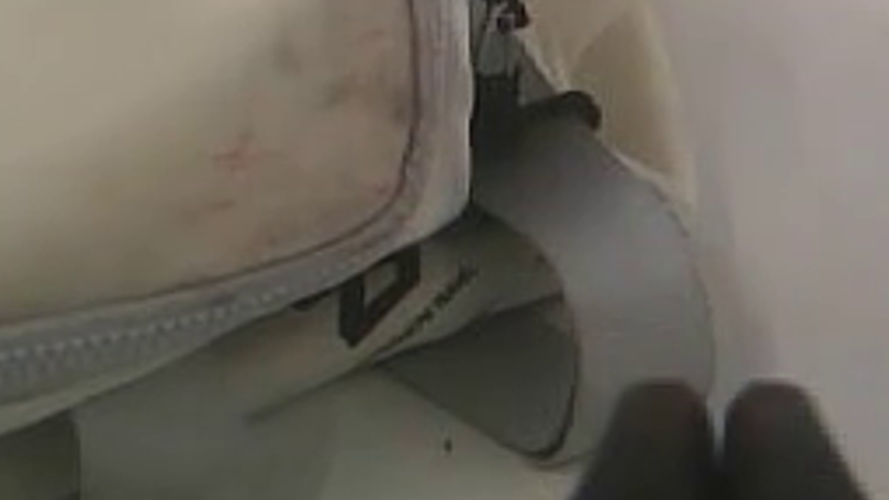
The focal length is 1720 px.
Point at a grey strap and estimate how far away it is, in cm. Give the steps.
Pixel: (533, 382)
Opposite edges: (510, 446), (643, 180)
Apparent size = sqrt((643 - 510)^2 + (446 - 180)^2) = 297 px
Physical size ≈ 7.5 cm
Depth = focal length * physical size / apparent size = 1720 * 7.5 / 297 = 43.4 cm
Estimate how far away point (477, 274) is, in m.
0.43
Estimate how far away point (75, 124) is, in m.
0.35
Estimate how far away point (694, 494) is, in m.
0.10
